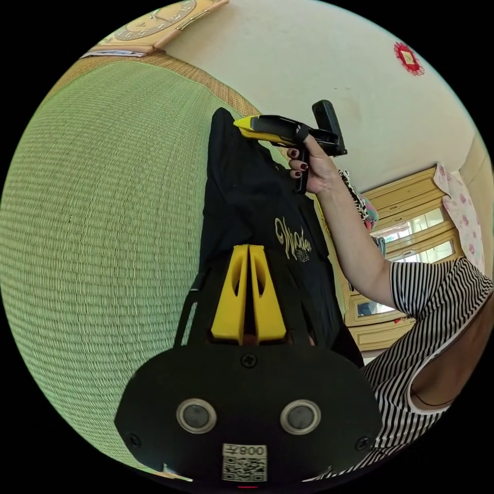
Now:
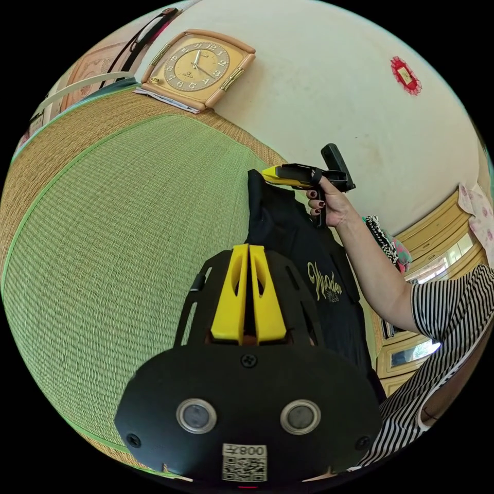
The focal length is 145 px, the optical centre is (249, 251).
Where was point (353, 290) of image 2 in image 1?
[322, 246]
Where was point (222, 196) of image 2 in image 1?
[154, 138]
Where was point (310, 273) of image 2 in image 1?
[278, 232]
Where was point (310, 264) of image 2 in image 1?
[277, 220]
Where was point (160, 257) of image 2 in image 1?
[62, 252]
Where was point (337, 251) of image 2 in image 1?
[306, 205]
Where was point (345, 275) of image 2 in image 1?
[313, 229]
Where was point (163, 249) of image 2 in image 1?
[65, 239]
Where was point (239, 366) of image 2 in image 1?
on the gripper
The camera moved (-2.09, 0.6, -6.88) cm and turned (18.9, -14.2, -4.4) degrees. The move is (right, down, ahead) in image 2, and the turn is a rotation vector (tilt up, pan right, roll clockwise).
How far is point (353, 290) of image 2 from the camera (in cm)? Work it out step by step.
Same point in image 1: (322, 246)
Lens distortion: too large to triangulate
Depth ≈ 46.8 cm
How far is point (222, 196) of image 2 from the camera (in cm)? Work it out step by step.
Same point in image 1: (154, 138)
Lens distortion: too large to triangulate
Depth ≈ 25.8 cm
